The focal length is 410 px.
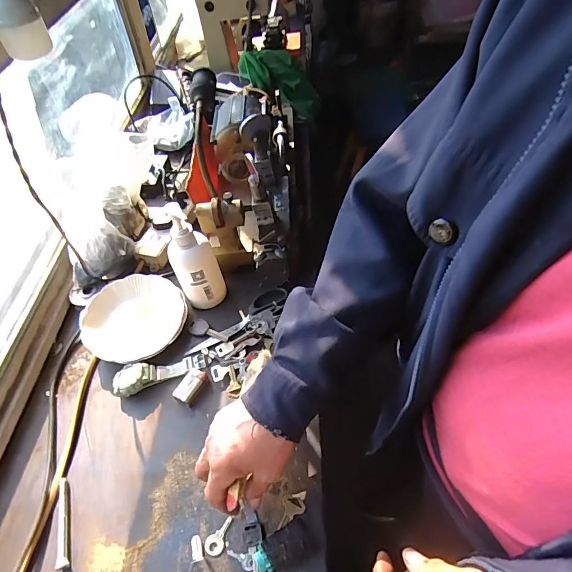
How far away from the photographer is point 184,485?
1.512ft

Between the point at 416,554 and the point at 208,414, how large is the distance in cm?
27.8

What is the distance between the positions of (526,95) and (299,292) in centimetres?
26.0

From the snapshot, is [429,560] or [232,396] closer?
[429,560]

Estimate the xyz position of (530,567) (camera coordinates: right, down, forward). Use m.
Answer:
(0.153, 0.176, 0.256)

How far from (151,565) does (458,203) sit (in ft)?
1.45

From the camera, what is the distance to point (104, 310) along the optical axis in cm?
60.7

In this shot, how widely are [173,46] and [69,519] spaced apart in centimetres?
98.1

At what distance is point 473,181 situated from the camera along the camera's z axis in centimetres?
25.9

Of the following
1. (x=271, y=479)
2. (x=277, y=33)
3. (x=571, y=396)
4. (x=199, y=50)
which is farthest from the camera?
(x=199, y=50)

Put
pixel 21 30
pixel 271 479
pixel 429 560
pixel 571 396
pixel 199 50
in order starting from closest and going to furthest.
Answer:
1. pixel 571 396
2. pixel 429 560
3. pixel 271 479
4. pixel 21 30
5. pixel 199 50

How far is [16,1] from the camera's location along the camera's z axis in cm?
44.3

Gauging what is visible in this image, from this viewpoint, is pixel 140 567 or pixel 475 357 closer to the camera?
pixel 475 357

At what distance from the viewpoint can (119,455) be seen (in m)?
0.50

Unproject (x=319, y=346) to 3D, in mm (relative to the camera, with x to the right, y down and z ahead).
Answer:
(31, 56, 380)

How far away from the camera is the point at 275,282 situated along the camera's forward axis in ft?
2.06

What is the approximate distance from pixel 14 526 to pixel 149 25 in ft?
4.29

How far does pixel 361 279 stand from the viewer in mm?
380

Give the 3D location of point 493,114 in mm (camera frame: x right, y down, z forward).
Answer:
(118, -97, 233)

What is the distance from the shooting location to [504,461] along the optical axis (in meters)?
0.26

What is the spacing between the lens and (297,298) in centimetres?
41.8

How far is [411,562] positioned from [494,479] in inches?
5.02

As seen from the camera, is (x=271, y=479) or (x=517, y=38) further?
(x=271, y=479)
